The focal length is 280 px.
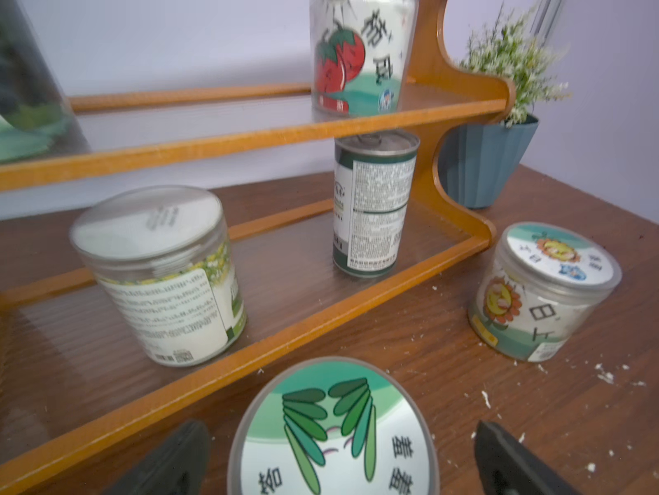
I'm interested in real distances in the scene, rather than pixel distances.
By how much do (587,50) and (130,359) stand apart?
2.802ft

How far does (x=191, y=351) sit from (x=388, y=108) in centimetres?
23.2

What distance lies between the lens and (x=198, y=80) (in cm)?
42.4

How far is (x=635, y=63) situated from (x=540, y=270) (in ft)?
1.87

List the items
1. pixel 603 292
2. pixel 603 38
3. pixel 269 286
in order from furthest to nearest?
pixel 603 38 → pixel 269 286 → pixel 603 292

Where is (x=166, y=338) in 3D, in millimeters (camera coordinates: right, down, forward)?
(-112, 59, 191)

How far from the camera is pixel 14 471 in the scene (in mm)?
151

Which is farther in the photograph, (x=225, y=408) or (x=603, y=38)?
(x=603, y=38)

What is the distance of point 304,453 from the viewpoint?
0.10 meters

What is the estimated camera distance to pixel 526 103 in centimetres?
37.2

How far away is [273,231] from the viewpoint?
35.8 cm

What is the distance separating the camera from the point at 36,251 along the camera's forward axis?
1.094ft

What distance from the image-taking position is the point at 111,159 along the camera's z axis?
0.14 m

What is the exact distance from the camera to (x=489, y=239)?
0.34 meters

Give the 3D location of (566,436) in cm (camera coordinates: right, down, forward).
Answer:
(17.6, 13.0, 19.1)

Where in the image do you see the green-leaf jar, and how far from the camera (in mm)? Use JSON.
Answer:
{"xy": [327, 429], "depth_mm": 112}

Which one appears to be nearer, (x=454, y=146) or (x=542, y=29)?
(x=454, y=146)

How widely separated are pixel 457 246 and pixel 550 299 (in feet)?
0.44
